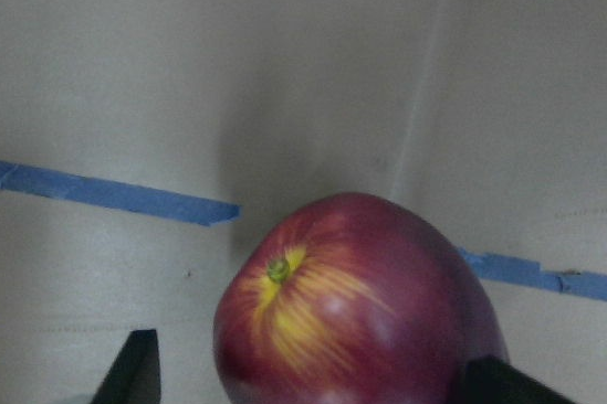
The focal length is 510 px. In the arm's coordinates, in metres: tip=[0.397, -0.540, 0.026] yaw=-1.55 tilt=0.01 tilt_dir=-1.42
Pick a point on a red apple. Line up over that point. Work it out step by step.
Red apple: pixel (355, 316)
Going straight down, the gripper lands at: (310, 338)
Error right in the image ≈ 0.007 m
Error up in the image ≈ 0.024 m
Image right, in the arm's axes = (cos(yaw), sin(yaw)) = (cos(-1.55), sin(-1.55)) = (0.021, -1.000)
Image up, in the arm's axes = (-sin(yaw), cos(yaw)) = (1.000, 0.021)
Move = error right × image right + error up × image up = 0.007 × (0.021, -1.000) + 0.024 × (1.000, 0.021) = (0.024, -0.006) m
Goal = tip + move = (0.397, -0.540) + (0.024, -0.006) = (0.421, -0.546) m
Distance to move = √(0.024² + (-0.006)²) = 0.025 m
Lined up before moving (within 0.02 m)? 0.025 ≥ 0.02, so no
